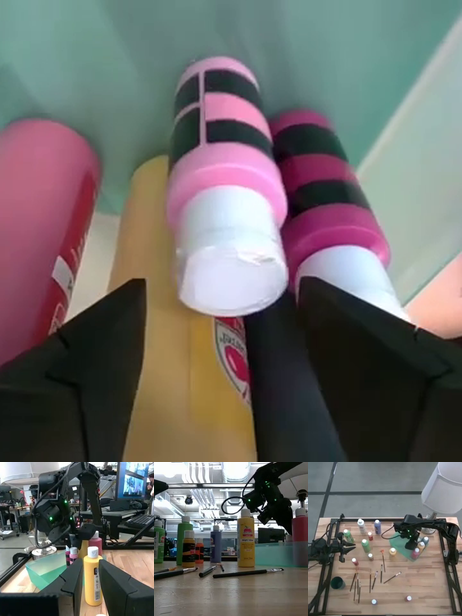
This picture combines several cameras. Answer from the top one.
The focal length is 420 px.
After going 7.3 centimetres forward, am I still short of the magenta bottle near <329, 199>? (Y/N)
N
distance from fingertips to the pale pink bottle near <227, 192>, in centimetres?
2.8 centimetres
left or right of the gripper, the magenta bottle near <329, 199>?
Right
